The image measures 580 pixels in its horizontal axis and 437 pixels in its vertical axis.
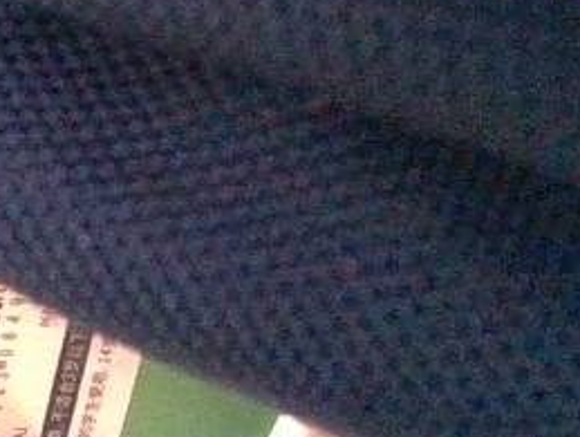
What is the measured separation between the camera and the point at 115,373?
89 millimetres

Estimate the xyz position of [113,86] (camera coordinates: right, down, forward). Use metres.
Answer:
(-0.012, -0.009, 0.057)

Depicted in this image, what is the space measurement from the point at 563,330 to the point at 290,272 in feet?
0.05

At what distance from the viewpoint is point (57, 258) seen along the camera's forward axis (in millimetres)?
56

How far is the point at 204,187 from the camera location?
56 millimetres

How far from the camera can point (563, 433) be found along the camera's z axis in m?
0.06

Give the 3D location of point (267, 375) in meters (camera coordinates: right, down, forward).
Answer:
(-0.002, 0.010, 0.058)

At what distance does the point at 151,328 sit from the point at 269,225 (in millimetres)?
10

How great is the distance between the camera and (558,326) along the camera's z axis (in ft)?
0.18

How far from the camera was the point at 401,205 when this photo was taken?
0.185 feet

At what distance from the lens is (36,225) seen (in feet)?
0.18

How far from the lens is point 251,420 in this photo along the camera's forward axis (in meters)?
0.10

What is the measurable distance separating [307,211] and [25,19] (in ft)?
0.07

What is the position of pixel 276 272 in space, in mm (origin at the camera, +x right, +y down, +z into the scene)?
(-1, 3, 56)

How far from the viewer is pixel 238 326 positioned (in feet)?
0.19
